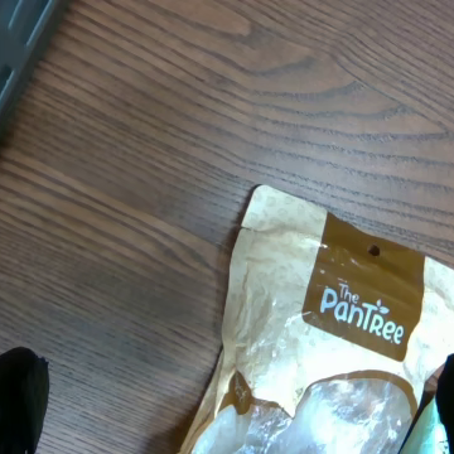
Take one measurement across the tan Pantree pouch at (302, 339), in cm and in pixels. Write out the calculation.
Real size: about 12.3 cm
Edges: (224, 319), (430, 374)
Size in pixels = sqrt((430 - 224)^2 + (374 - 319)^2) = 213 px
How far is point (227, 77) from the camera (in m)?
0.23
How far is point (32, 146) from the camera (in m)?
0.22
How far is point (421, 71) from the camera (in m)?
0.24
